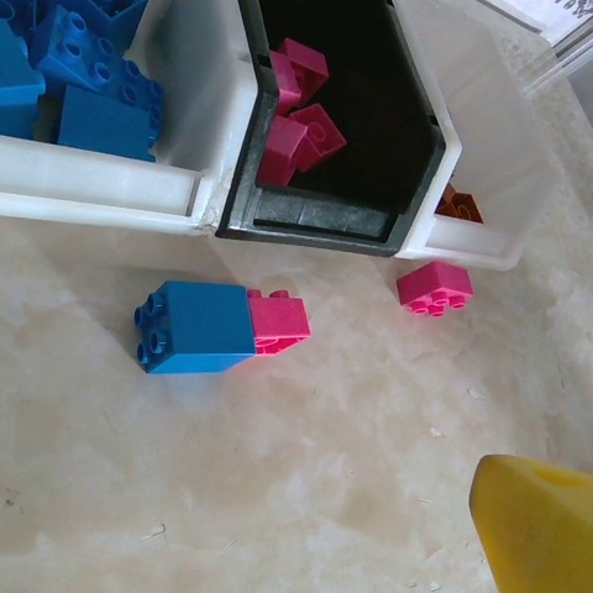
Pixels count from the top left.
1. Would the hot pink square plastic brick at <325, 138> need a longer hook than the blue lego at <193, 324> to pull it in to the camera?
Yes.
2. After rotating the image 360 degrees, does the blue lego at <193, 324> appear to the left of the hot pink square plastic brick at <325, 138>?
Yes.
3. If the pink lego at <437, 287> were mistakenly moved to exactly where the hot pink square plastic brick at <325, 138> is, would it shift to the left or right?
Left.
4. A curtain is raised over the photo from its bottom edge. Which of the hot pink square plastic brick at <325, 138> or the blue lego at <193, 324> gets covered first?
The blue lego.
5. Swinging the camera right or left would put the blue lego at <193, 324> closer to the centre of view. Which is it?
Left.
6. In OpenGL-style texture coordinates with v = 0 at the bottom of the image, which has the greater v, the blue lego at <193, 324> or the hot pink square plastic brick at <325, 138>?
The hot pink square plastic brick.
